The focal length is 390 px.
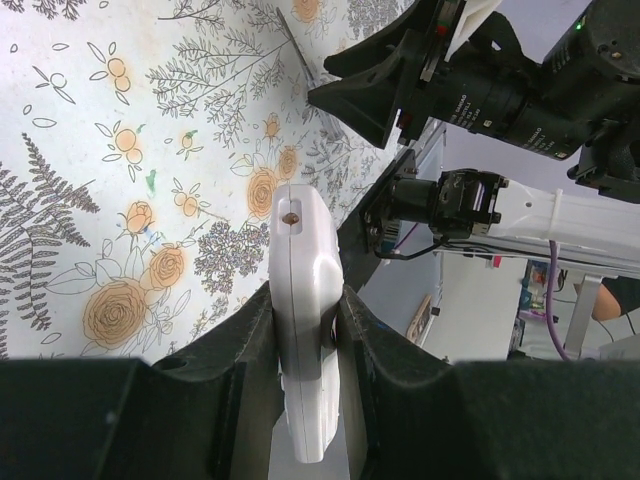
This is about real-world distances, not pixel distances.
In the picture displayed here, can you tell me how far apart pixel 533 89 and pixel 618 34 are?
0.211ft

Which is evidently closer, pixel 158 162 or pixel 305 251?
pixel 305 251

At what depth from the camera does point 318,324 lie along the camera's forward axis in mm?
117

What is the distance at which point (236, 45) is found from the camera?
26.9 cm

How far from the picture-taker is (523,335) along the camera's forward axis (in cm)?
289.1

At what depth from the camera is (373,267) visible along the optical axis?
57.6 cm

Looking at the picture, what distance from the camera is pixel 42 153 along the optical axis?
17.8 centimetres

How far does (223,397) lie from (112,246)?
191 millimetres

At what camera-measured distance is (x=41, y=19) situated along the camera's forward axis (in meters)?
0.169

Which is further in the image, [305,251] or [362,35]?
[362,35]

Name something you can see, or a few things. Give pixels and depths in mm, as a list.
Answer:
- remote [300, 290]: 108 mm

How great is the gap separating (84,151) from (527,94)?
27.3 centimetres

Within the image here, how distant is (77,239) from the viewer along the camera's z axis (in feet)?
0.654

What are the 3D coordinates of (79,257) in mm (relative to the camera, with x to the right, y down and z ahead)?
(-121, 7, 201)

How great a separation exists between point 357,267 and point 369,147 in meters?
0.156

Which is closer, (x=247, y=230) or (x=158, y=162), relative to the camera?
(x=158, y=162)

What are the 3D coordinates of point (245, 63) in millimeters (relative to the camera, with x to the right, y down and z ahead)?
(-48, -129, 280)

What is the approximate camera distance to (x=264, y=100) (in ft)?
1.000
